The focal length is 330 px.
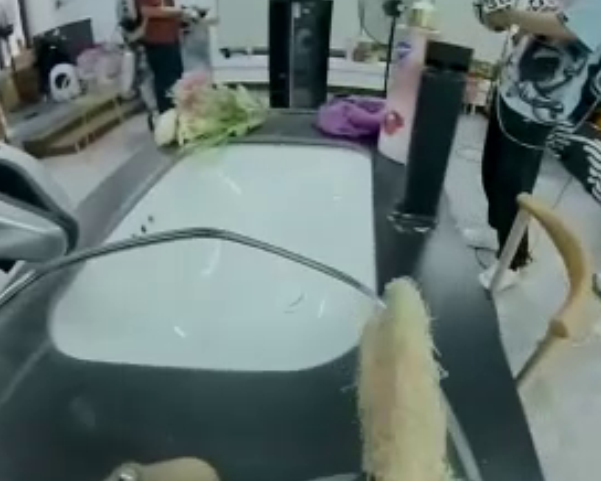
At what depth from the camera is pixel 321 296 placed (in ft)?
0.885

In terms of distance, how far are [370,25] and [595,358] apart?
12.028ft

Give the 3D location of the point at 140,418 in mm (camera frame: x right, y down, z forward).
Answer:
(-108, 105, 194)

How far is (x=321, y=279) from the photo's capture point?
0.945 feet

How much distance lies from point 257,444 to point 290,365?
5.8 cm

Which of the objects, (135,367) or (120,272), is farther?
(120,272)

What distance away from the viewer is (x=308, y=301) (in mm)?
267

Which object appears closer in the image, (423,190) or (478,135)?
(423,190)

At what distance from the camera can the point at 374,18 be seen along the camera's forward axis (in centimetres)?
321.8

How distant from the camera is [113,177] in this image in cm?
50.7

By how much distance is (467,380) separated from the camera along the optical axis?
19.0cm

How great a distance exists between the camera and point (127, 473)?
13.5cm

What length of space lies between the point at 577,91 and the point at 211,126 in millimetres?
1230

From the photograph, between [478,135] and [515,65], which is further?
[478,135]

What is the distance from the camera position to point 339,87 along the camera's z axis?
14.040 ft

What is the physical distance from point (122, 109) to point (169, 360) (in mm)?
4063

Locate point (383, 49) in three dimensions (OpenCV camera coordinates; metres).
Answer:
(0.905, -2.448, 3.992)

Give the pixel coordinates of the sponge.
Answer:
[398, 393]
